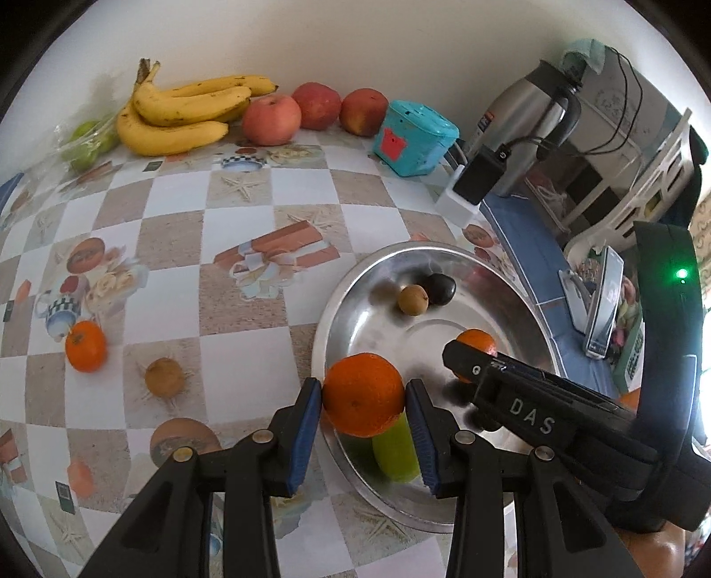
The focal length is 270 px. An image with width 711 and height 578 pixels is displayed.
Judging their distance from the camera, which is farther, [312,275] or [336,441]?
[312,275]

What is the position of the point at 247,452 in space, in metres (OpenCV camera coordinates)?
(-0.033, 0.041, 0.068)

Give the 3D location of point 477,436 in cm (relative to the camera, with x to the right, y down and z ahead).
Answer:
(3.8, 4.0, 7.6)

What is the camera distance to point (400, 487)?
15.7 cm

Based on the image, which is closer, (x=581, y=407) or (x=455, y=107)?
(x=581, y=407)

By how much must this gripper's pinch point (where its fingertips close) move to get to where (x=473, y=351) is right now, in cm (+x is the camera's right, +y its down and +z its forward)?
(6.7, -1.2, 1.8)

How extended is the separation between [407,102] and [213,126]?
239 millimetres

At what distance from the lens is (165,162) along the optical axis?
0.722 ft

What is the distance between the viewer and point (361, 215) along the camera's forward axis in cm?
26.2

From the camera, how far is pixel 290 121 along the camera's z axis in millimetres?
250

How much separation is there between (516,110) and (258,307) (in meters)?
0.46

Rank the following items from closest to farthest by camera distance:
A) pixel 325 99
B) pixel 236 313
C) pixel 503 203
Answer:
pixel 236 313 → pixel 325 99 → pixel 503 203

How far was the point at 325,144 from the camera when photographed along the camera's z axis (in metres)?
0.31

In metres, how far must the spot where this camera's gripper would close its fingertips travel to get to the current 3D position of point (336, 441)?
0.04

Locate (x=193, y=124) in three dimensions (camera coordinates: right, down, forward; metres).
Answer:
(-0.195, -0.220, 0.217)

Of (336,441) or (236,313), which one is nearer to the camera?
(336,441)

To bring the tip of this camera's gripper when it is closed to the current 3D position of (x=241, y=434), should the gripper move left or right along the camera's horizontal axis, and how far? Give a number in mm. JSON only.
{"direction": "left", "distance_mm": 76}

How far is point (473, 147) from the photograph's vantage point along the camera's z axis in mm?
373

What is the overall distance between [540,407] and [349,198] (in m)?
0.26

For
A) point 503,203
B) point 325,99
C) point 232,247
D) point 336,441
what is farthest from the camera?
point 503,203

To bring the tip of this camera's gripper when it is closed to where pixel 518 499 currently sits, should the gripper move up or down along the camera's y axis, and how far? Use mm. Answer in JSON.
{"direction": "down", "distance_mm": 24}

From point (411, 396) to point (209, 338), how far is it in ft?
0.46

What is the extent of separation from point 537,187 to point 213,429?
0.69m

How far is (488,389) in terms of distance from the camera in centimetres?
9.9

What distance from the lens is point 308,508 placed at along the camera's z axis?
0.14 meters

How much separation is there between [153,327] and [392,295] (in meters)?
0.19

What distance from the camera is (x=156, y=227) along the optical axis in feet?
0.61
